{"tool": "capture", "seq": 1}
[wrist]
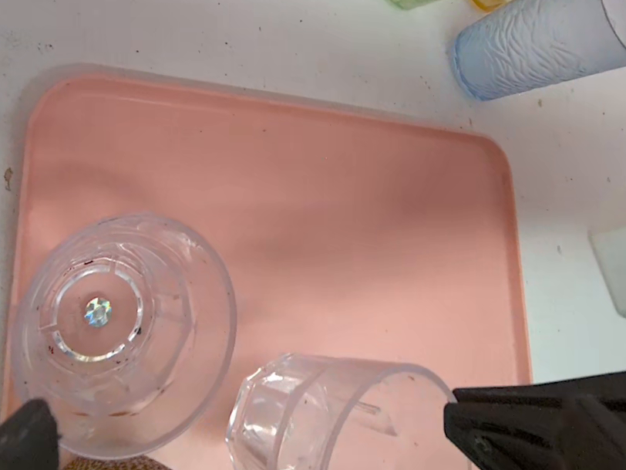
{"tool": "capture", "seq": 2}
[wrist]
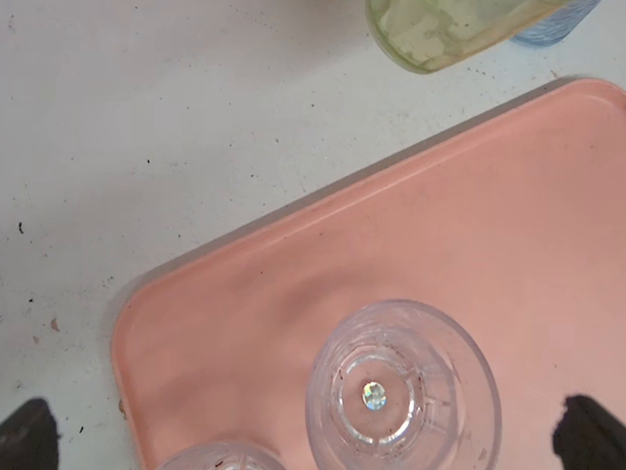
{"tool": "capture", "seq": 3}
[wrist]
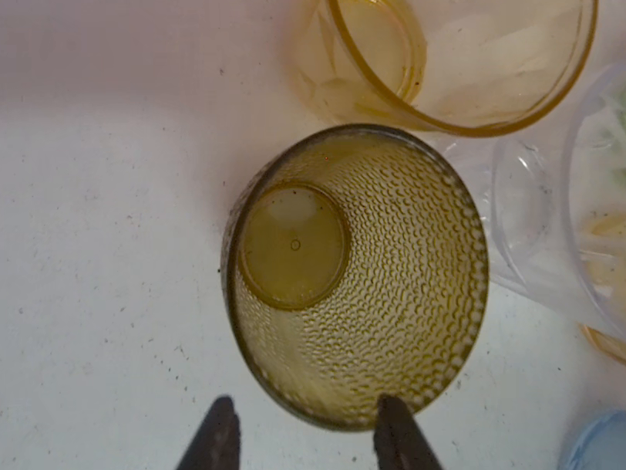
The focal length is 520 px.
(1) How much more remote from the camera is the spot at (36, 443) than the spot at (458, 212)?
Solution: by 46mm
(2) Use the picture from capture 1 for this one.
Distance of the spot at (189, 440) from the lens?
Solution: That's 309mm.
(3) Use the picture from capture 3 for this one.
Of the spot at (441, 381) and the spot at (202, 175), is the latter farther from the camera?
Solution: yes
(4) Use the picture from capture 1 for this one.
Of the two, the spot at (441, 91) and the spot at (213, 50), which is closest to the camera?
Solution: The spot at (213, 50) is nearer the lens.
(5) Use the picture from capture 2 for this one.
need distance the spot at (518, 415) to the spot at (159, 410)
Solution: roughly 208mm
